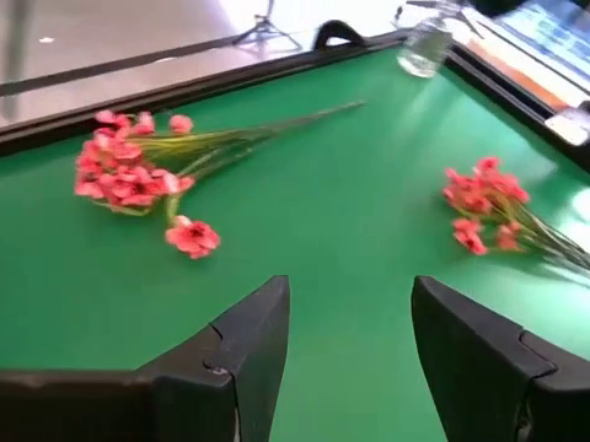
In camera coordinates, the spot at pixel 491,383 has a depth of 6.2 cm.
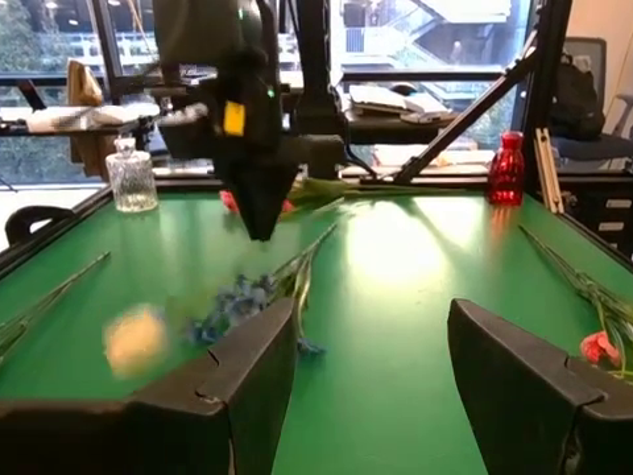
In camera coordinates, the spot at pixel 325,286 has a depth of 46.1 cm.
